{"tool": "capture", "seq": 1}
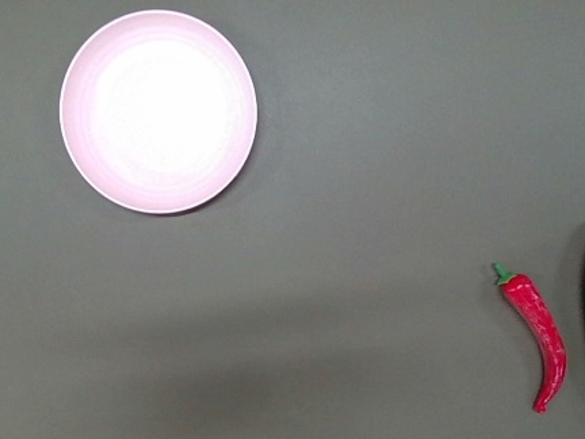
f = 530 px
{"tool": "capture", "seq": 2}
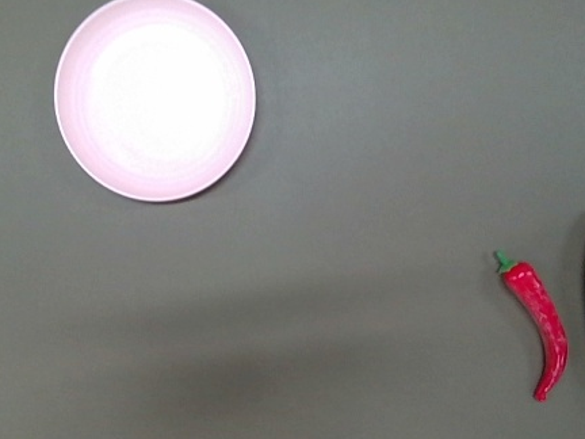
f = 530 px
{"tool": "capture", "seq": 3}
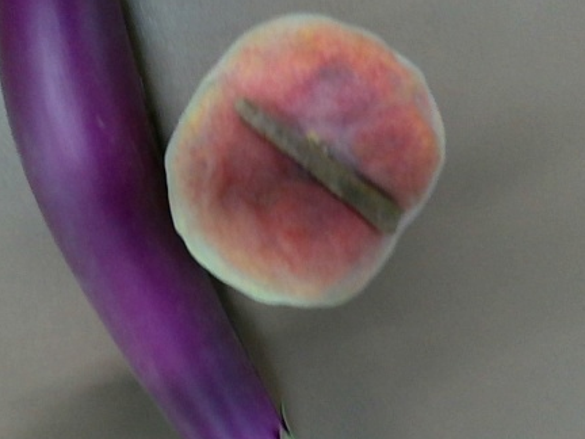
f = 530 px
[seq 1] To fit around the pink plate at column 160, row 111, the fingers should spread 19.7 centimeters.
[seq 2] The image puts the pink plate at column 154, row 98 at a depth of 52.9 centimeters.
